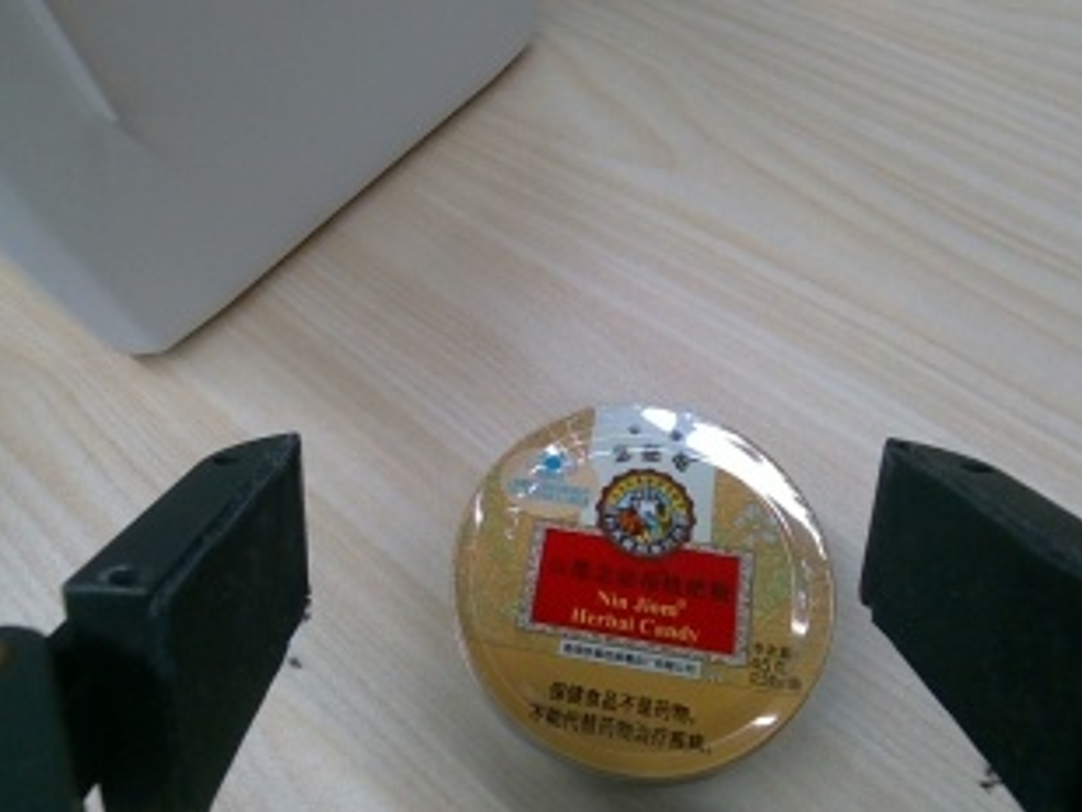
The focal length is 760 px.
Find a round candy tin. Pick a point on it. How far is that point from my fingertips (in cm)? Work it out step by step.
Where the fingertips would meet: at (570, 464), depth ≈ 11.2 cm
Round candy tin: at (642, 568), depth ≈ 13.9 cm
Ahead = object depth - fingertip depth = 13.9 - 11.2 = 2.7 cm
Right of the fingertips ≈ 1.5 cm
Down from the fingertips ≈ 2.1 cm
Straight-line distance = sqrt(ahead^2 + right^2 + down^2) = sqrt(2.7^2 + 1.5^2 + 2.1^2) = 3.7 cm
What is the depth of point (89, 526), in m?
0.174
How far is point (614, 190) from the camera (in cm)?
21.0
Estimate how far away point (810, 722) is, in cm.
15.0
